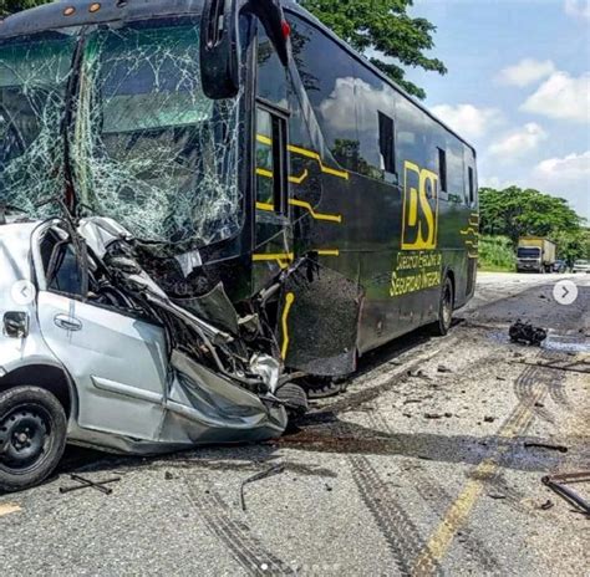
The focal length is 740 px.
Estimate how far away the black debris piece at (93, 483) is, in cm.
463.7
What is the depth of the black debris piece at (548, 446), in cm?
590.2
